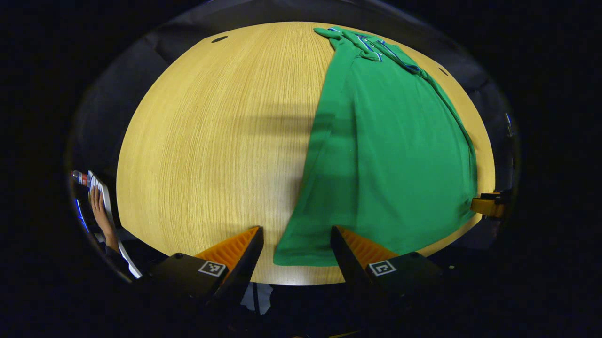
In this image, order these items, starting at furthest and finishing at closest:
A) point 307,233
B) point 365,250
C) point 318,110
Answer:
point 318,110, point 307,233, point 365,250

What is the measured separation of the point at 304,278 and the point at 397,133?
21.9 centimetres

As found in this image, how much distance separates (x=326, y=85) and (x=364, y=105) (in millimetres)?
55

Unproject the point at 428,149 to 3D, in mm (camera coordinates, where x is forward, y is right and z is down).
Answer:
(144, 171, -35)

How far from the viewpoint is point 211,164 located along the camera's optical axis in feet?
0.457

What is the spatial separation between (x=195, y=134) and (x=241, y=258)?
159 millimetres

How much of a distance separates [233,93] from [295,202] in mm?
168

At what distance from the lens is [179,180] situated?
13.6cm

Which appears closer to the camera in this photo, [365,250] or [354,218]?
[365,250]

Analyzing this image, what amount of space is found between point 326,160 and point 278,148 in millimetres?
48

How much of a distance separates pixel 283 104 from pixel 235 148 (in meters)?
0.074

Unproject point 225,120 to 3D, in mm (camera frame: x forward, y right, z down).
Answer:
(146, -84, -66)

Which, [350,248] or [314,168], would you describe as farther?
[314,168]

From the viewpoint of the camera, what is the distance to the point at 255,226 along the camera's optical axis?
5.21 inches

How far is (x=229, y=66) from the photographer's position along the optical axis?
160 mm

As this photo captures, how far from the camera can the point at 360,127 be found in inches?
5.79

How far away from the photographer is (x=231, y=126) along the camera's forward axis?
0.145 meters

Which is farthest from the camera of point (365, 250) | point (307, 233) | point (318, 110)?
point (318, 110)

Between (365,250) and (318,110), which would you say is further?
(318,110)

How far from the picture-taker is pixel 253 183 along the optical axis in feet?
0.453

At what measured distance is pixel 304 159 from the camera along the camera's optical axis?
0.468ft

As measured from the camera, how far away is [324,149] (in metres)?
0.144

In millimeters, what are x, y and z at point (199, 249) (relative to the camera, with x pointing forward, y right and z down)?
(126, -120, 106)
